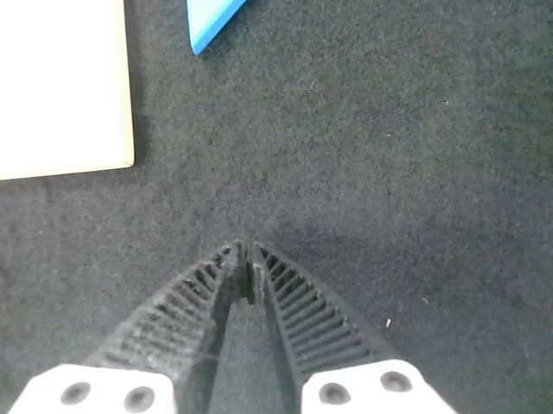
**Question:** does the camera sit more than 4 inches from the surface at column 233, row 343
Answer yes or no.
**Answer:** Yes.

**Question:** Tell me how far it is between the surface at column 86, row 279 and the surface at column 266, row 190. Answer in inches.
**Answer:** 3.1 inches.

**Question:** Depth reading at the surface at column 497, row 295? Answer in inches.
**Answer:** 5.8 inches.

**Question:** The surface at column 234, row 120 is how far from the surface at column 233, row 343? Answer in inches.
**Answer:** 3.4 inches.

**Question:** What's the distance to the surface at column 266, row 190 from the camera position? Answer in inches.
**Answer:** 6.0 inches.

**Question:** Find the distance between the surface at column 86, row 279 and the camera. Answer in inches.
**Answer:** 6.1 inches.

